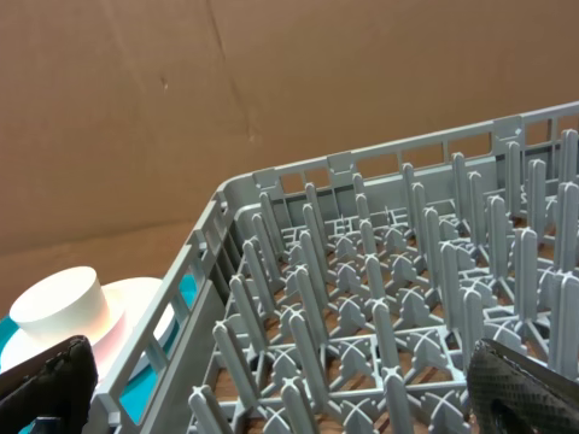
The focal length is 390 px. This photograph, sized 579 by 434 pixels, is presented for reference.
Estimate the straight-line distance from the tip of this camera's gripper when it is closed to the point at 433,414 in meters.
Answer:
0.188

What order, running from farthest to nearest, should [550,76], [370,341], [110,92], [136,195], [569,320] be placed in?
1. [136,195]
2. [110,92]
3. [550,76]
4. [370,341]
5. [569,320]

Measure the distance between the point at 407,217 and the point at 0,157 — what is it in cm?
69.8

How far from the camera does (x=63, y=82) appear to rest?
597 millimetres

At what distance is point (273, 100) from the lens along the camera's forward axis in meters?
0.569

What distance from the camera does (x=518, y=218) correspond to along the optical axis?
43.1cm

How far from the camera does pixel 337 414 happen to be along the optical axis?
266mm

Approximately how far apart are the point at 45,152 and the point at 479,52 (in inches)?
27.27

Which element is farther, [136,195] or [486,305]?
[136,195]

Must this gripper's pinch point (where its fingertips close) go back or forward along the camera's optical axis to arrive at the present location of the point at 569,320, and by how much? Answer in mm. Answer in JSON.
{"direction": "forward", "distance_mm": 138}

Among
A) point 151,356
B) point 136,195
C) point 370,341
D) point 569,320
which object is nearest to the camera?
point 569,320

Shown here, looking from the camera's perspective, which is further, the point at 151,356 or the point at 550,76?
the point at 550,76

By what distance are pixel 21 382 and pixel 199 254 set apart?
0.311 m

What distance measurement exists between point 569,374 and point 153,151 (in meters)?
0.591

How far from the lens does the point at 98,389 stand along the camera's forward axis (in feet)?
0.713

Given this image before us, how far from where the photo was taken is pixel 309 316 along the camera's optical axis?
1.012ft

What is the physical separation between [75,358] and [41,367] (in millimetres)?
11

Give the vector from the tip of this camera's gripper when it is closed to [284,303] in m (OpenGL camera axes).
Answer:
(-0.003, -0.052, -0.298)

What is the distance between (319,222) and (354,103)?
7.92 inches

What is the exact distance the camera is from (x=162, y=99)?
58.8 cm

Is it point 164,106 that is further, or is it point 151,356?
point 164,106

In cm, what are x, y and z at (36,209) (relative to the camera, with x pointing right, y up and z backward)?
(-47.9, 1.5, -72.4)

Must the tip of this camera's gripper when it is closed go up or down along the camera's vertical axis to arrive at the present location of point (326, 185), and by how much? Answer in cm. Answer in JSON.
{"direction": "up", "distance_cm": 7.5}

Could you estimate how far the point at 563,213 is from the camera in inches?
12.52

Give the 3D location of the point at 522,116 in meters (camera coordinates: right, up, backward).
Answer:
(0.253, 0.109, -0.427)

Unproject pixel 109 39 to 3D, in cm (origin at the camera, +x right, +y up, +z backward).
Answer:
(-26.2, 25.8, -55.6)

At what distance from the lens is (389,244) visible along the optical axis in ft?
1.388
